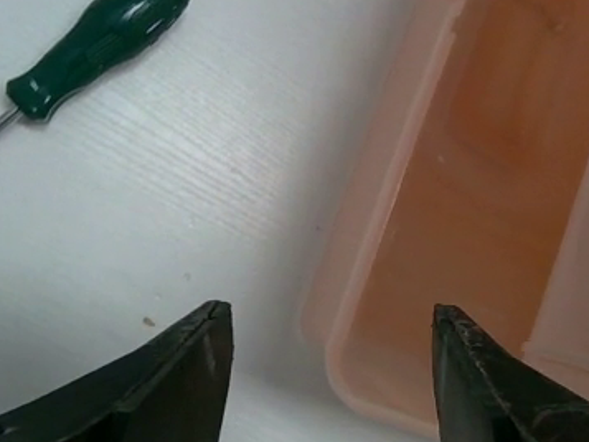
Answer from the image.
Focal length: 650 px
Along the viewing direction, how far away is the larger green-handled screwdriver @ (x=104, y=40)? The depth is 31.2 cm.
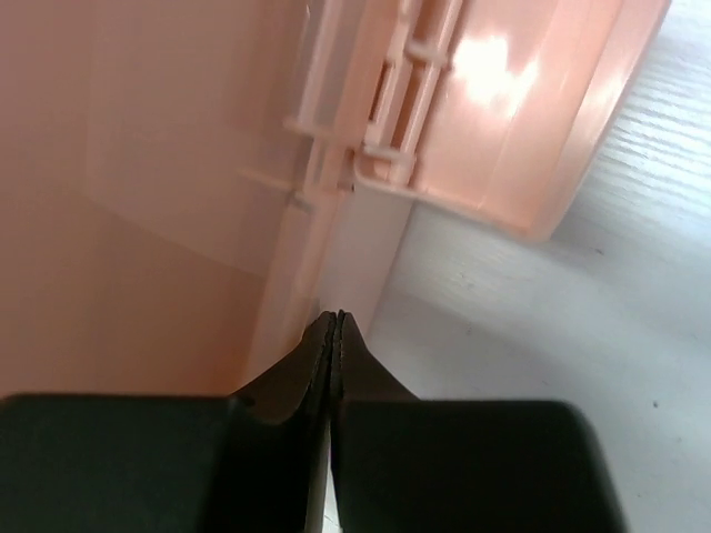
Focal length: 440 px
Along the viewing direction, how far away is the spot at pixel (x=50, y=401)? The depth is 3.4 cm.
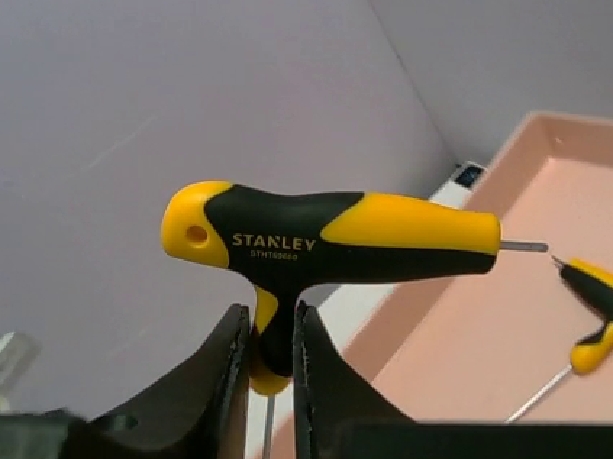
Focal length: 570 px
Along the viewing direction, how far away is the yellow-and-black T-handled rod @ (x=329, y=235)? The depth is 12.7 cm.
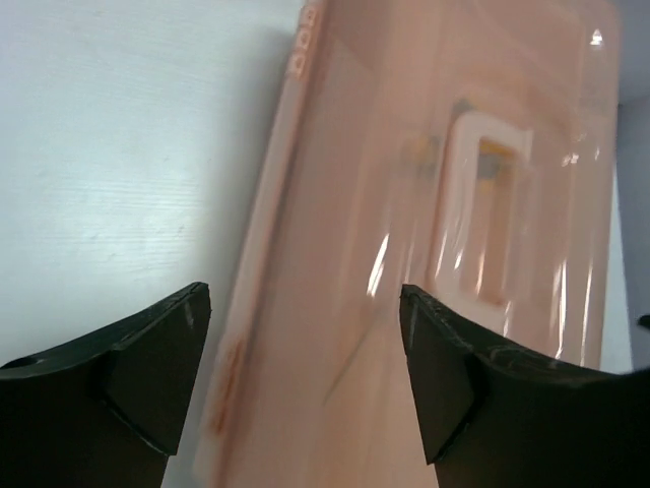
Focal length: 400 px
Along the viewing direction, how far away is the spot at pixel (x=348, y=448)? The depth is 18.2 cm.
